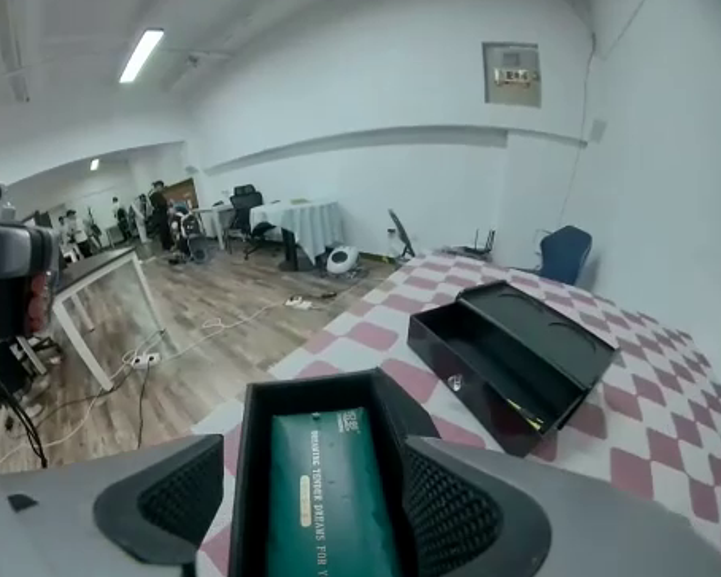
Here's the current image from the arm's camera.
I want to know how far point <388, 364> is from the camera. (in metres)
About 0.356 m.
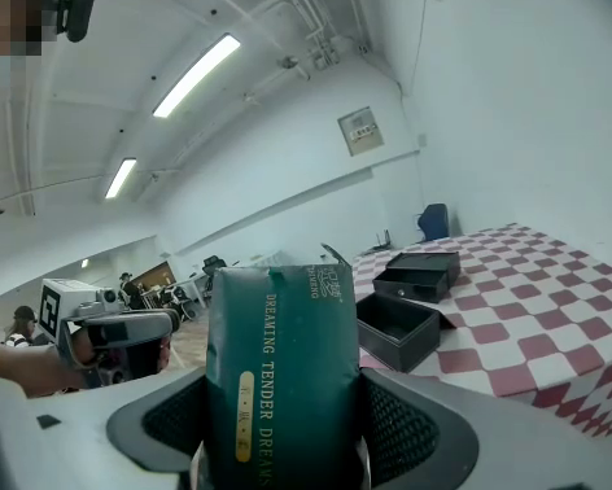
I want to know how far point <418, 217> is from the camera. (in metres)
About 2.567 m.
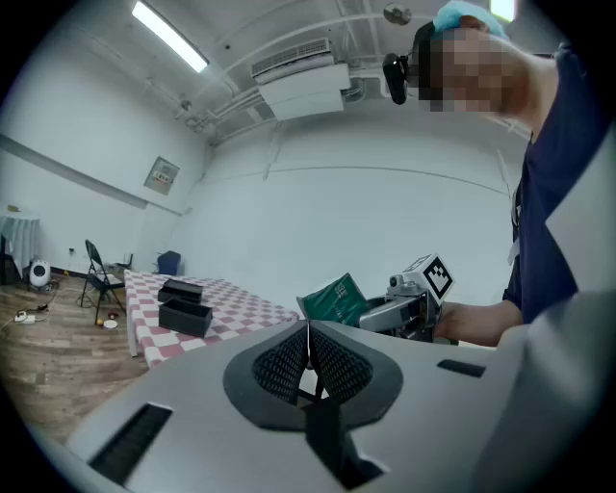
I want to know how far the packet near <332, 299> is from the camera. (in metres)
About 0.178 m.
